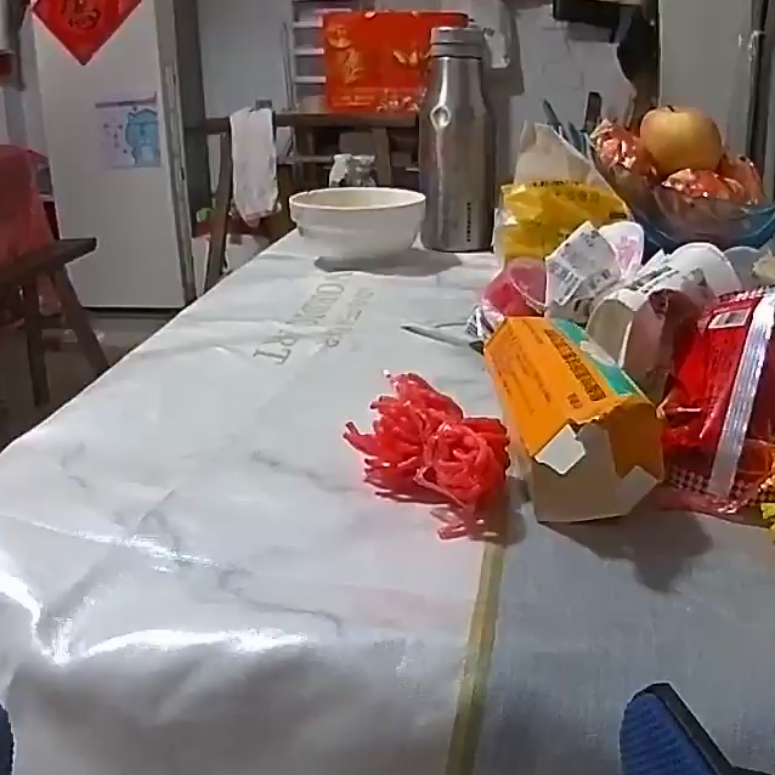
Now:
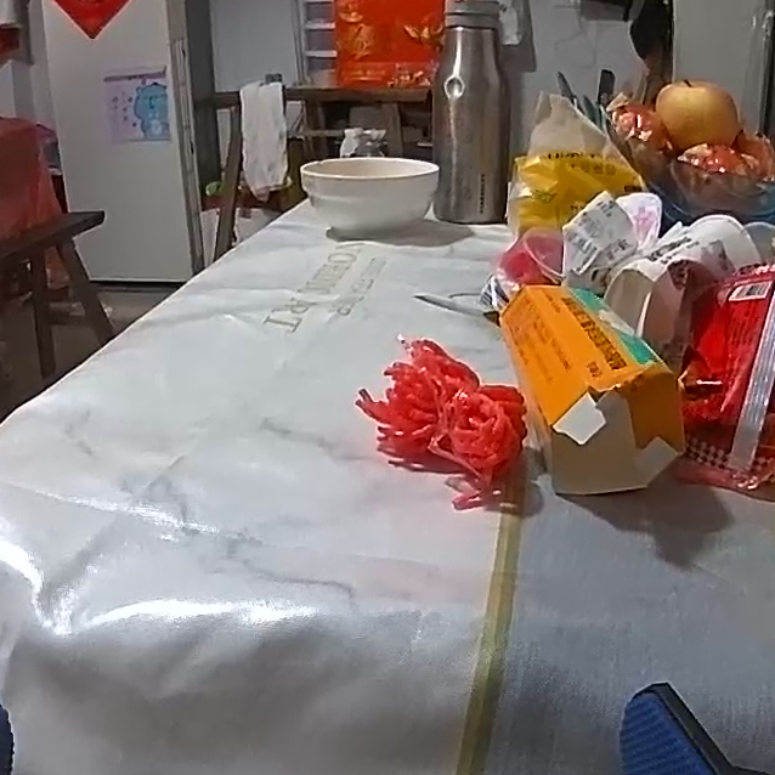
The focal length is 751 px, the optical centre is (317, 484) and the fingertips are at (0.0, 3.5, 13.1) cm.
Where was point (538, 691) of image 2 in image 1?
[520, 715]
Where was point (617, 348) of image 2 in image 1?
[597, 379]
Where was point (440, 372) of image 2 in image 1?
[424, 405]
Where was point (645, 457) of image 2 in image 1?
[625, 486]
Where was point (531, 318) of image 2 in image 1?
[514, 350]
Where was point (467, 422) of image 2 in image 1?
[450, 454]
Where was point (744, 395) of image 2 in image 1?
[722, 421]
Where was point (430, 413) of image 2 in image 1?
[415, 446]
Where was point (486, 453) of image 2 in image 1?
[470, 484]
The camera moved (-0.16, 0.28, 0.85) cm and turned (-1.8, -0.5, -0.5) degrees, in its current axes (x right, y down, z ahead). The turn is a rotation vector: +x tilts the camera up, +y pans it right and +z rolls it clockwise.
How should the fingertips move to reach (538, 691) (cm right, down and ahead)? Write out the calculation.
Match in image 1: (520, 715)
Lens distortion: large, but it mostly cancels out here
Corrected for the turn = (520, 715) rotated by (1.8, 0.5, 0.5) degrees = (523, 692)
Shift in x = 523 - 538 = -15 px
Pixels from centre = 523 - 317 = 206 px
Depth = (focal length · move right - pixels from centre · move ahead) / shift = (751 · (-0.16) - 206 · 0.85) / (-15) = (-120.16 - 175.1) / (-15) = -295.26 / (-15) = 19.7 cm
Right of the camera ≈ 6.1 cm
Down from the camera ≈ 5.8 cm
Offset = (right, down, depth) - fingertips = (6.1, 5.8, 19.7) - (0.0, 3.5, 13.1) = (6.1, 2.3, 6.6) cm
Between the fingers? no
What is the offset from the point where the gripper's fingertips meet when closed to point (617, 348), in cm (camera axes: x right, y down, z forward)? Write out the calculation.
Match in image 1: (597, 379)
Lens distortion: too large to triangulate
Depth ≈ 26.0 cm
Right of the camera ≈ 11.1 cm
Down from the camera ≈ -5.1 cm
Offset = (right, down, depth) - fingertips = (11.1, -5.1, 26.0) - (0.0, 3.5, 13.1) = (11.1, -8.6, 12.9) cm
Between the fingers? no
